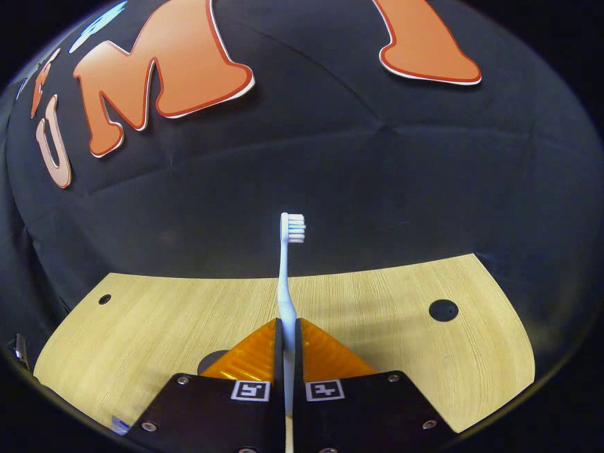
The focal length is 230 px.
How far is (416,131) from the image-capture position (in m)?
0.241

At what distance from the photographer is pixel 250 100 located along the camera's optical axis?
0.227 metres

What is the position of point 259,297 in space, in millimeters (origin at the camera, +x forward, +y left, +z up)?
(404, 80, -156)

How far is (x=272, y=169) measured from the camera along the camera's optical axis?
0.289 meters

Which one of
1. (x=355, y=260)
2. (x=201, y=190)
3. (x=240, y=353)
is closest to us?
(x=240, y=353)

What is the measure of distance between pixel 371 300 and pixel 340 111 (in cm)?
32.9

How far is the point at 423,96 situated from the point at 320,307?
0.396 meters

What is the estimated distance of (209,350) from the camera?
0.947 ft

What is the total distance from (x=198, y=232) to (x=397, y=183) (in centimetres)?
34.3

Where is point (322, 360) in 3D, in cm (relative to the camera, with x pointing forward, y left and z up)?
(9.1, -1.1, -7.5)

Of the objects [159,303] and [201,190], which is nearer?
[201,190]

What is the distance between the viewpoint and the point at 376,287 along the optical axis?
1.213ft

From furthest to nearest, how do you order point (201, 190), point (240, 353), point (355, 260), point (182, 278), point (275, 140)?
point (182, 278)
point (355, 260)
point (201, 190)
point (275, 140)
point (240, 353)

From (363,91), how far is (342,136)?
74mm

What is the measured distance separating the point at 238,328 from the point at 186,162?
1.051 feet

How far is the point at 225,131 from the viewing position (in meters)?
0.255

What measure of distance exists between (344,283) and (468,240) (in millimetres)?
269

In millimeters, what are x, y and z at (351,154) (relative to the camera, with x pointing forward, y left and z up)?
(271, -67, 106)

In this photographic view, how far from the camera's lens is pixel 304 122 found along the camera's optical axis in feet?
0.809

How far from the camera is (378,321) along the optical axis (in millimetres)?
302

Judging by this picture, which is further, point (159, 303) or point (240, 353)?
point (159, 303)

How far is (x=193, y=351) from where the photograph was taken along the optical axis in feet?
0.940

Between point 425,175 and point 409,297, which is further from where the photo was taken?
point 409,297
